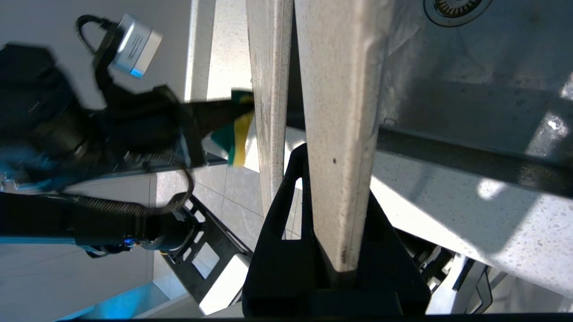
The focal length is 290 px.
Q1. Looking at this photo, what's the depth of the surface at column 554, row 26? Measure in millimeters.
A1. 424 mm

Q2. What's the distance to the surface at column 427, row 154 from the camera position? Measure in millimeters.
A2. 415 mm

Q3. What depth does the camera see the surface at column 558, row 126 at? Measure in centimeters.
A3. 43.0 cm

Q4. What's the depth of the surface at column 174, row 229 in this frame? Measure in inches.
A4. 23.3 in

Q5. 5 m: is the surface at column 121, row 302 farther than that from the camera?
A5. nope

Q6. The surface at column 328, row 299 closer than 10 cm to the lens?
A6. yep

